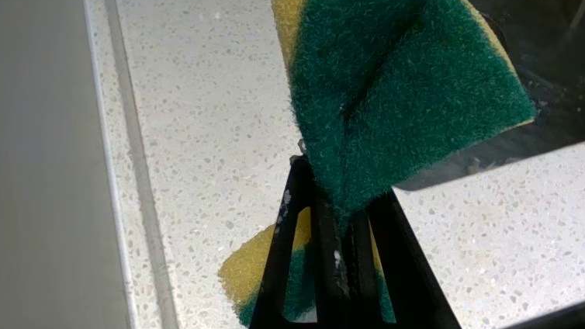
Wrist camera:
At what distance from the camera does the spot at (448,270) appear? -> About 30.8 cm.
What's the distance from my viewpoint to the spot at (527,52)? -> Somewhere near 69.0 cm.
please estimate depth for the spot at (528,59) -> The depth is 68.1 cm.
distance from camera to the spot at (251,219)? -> It's about 32.9 cm away.
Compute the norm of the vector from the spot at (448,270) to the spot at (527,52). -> 49.1 cm or so.
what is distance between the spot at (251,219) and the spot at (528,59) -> About 52.0 cm, straight-line.
